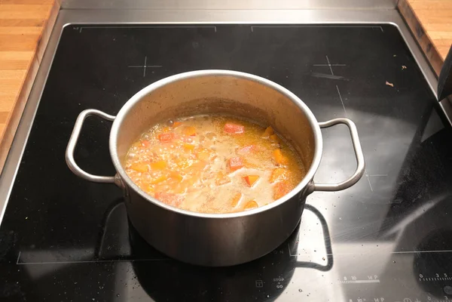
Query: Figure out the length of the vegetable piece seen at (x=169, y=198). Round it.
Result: That's around 0.03m.
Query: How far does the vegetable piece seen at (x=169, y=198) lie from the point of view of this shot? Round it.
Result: 0.87m, roughly.
